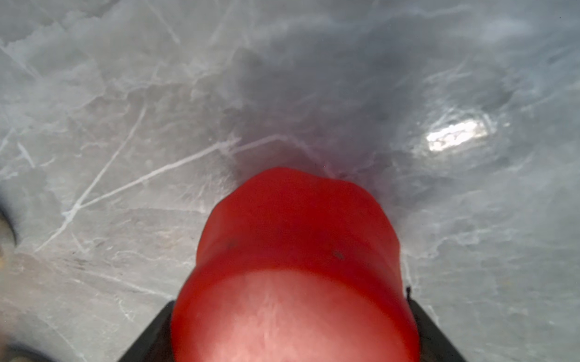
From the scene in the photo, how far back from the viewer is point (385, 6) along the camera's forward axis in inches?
2.95

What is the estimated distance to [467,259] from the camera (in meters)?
0.12

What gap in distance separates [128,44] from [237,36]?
0.117ft

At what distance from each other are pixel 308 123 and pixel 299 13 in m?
0.03

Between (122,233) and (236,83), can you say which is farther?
(122,233)

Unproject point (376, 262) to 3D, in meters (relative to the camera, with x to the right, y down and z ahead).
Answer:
(0.021, 0.018, 0.078)

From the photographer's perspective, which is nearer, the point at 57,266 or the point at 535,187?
the point at 535,187

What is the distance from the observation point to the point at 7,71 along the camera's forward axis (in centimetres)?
10.7

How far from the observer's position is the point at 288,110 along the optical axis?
3.80 inches

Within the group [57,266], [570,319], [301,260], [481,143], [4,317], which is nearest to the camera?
[301,260]

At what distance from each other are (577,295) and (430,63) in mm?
103

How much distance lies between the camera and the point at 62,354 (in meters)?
0.24

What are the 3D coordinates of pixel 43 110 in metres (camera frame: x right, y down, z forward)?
(-0.091, -0.025, 0.114)

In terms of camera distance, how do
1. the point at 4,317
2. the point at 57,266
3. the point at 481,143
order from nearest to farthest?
the point at 481,143 → the point at 57,266 → the point at 4,317

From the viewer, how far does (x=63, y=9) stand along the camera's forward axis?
0.296 ft

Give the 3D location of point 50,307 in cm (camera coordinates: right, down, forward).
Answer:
(-14.6, 7.1, 20.2)

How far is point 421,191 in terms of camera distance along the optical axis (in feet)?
0.35

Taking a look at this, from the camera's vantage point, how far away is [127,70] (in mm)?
99

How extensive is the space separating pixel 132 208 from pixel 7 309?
154mm

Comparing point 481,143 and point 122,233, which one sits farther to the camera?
point 122,233

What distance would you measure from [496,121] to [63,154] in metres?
0.15

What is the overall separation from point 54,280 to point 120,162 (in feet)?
0.35

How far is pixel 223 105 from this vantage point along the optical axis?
0.327 feet
